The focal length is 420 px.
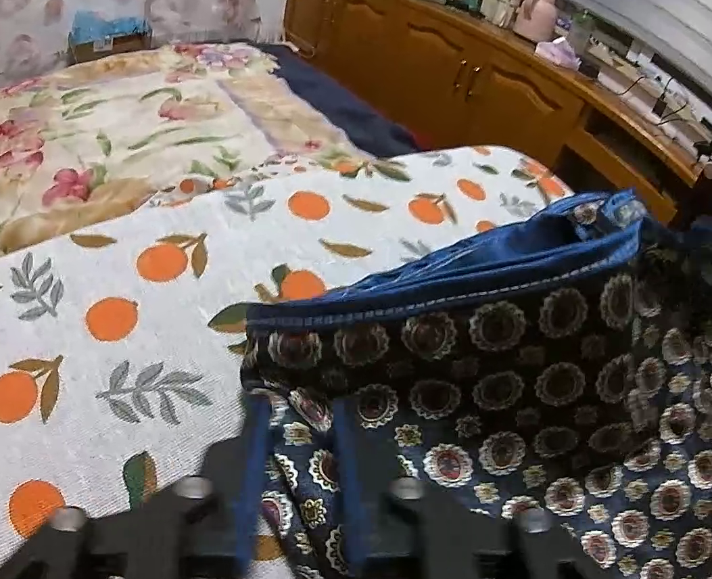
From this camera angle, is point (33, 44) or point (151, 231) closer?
point (151, 231)

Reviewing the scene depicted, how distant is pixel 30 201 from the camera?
490mm

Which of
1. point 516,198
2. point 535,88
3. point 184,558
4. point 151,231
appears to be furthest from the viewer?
point 535,88

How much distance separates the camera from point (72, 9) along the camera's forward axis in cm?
106.8

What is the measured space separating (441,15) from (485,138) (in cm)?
45.2

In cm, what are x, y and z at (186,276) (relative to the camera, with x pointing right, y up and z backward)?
(-6.5, 0.5, -15.2)

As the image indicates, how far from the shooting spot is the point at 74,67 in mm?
824

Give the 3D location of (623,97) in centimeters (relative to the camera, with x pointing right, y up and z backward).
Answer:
(92.0, 64.3, -108.5)

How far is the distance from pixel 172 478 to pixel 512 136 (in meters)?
1.293

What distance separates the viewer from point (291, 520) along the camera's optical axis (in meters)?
0.101

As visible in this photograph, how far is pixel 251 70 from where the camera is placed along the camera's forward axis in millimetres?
950

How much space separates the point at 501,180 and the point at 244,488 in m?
0.257

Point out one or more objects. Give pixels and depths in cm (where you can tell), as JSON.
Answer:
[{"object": "wooden sideboard", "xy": [481, 70], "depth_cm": 114.2}, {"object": "floral quilt", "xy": [42, 151], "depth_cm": 57.5}, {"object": "blue hem", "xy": [492, 289]}]

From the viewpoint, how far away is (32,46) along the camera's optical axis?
3.447 ft

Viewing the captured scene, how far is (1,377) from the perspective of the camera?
0.338 ft

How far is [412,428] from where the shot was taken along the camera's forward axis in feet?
0.388

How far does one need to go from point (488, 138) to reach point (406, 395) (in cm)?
128.4

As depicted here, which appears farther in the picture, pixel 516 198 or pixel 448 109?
pixel 448 109
